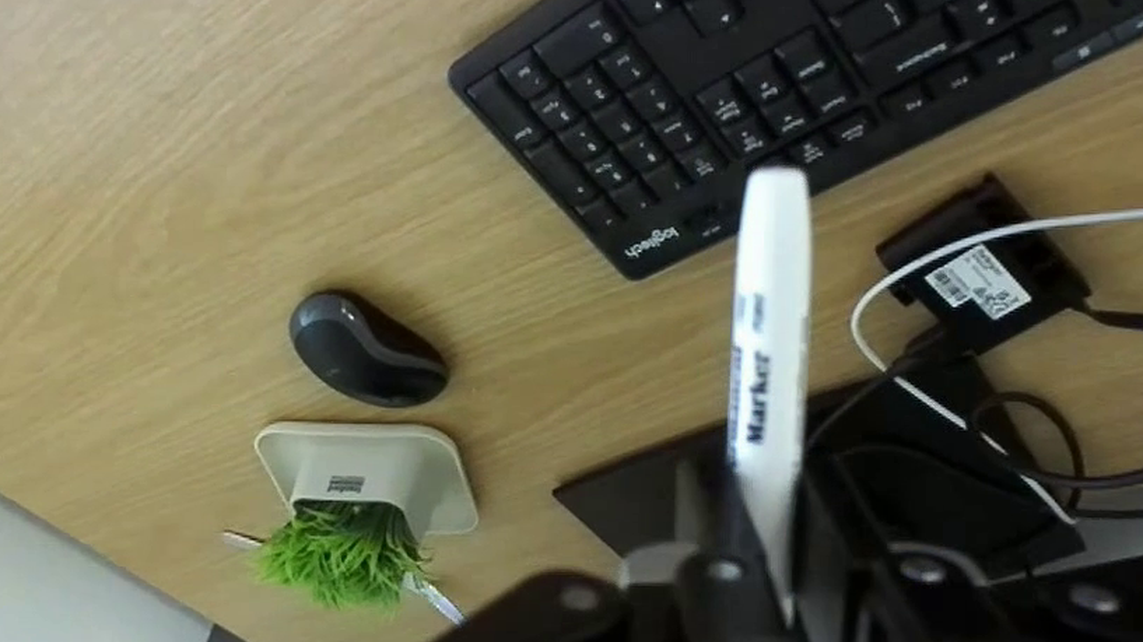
Query: Determine whether the black mouse at column 370, row 358 or the black keyboard at column 792, row 30 is closer to the camera.
[1] the black mouse
[2] the black keyboard
Result: [2] the black keyboard
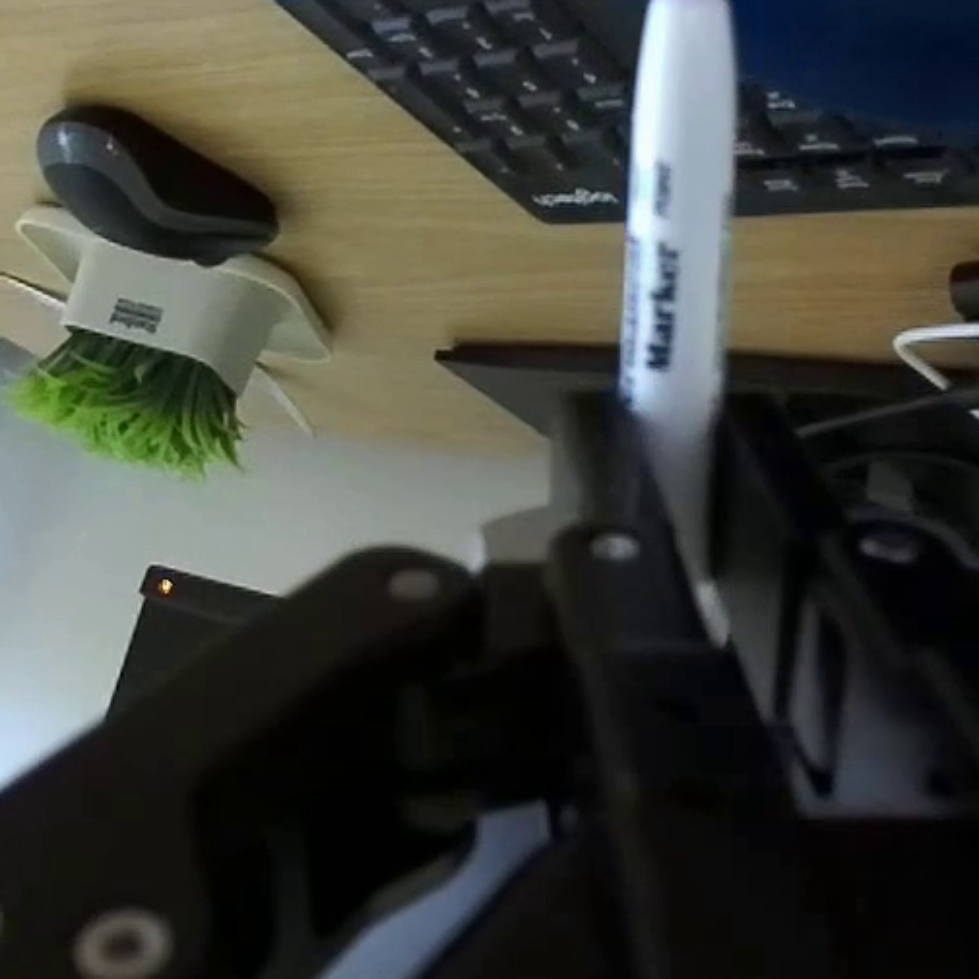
Query: Determine whether the black mouse at column 142, row 189 or the white marker at column 685, row 49 is closer to the camera.
[1] the black mouse
[2] the white marker
Result: [2] the white marker
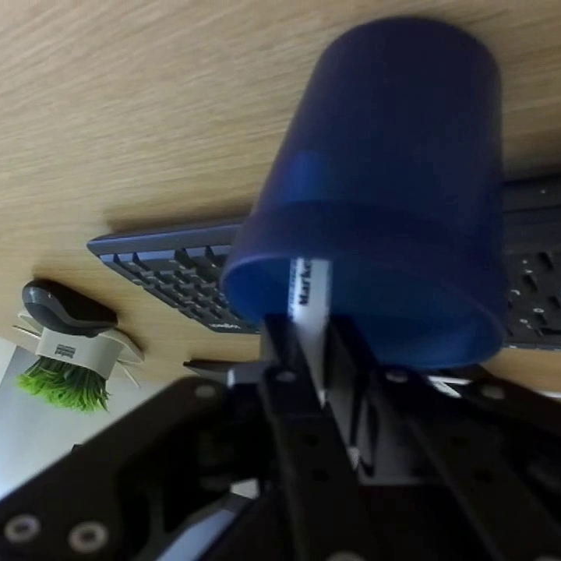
Query: Determine whether the black mouse at column 61, row 308 or the white marker at column 318, row 318 is closer to the camera.
[1] the white marker
[2] the black mouse
Result: [1] the white marker
